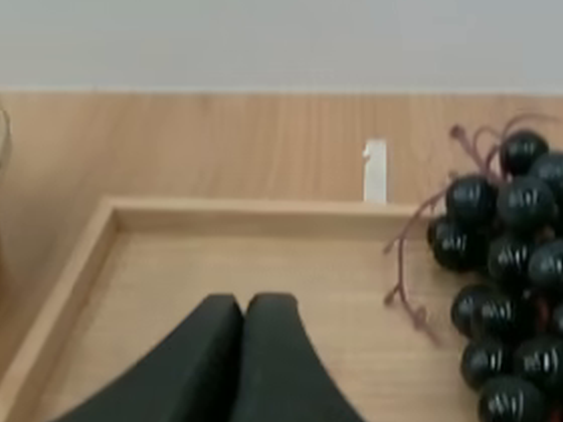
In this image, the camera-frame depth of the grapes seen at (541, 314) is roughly 275 millimetres.
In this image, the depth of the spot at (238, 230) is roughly 373 millimetres.
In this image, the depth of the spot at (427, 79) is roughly 487 millimetres.
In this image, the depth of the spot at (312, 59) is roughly 487 millimetres.
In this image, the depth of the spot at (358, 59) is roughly 483 millimetres.
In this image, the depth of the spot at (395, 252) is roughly 358 millimetres.
